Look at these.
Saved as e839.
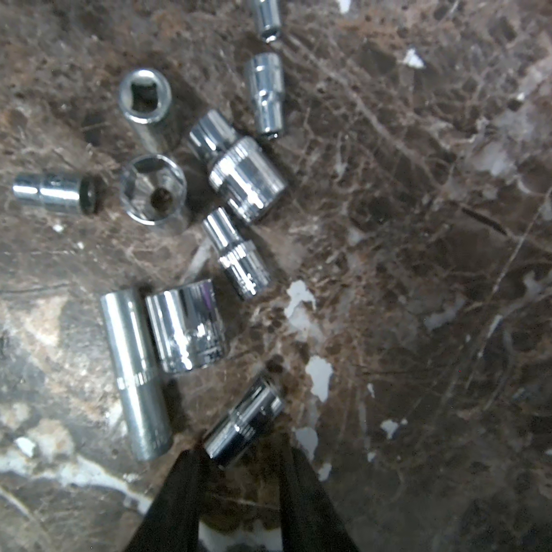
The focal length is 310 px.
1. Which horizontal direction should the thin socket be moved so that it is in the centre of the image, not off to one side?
right
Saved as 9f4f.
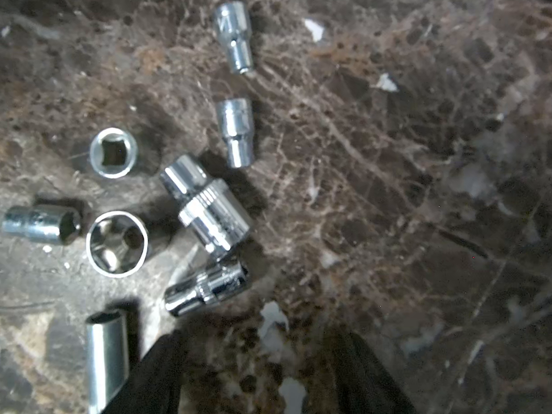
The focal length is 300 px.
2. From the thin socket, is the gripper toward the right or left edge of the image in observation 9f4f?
right
